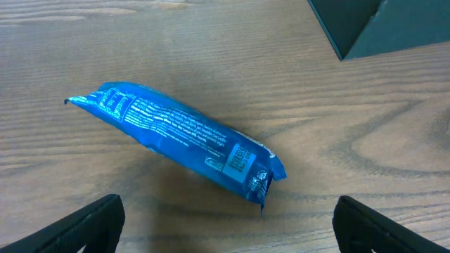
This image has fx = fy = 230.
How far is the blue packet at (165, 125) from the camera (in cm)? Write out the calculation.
Actual span: about 15.4 cm
Edges: (98, 90), (270, 180)
Span in pixels = sqrt((270 - 98)^2 + (180 - 90)^2) = 194 px
Depth = focal length * actual span / span in pixels = 230 * 15.4 / 194 = 18.3 cm
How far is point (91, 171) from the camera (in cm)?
19.9
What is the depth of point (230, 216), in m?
0.185
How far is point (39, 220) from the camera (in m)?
0.183
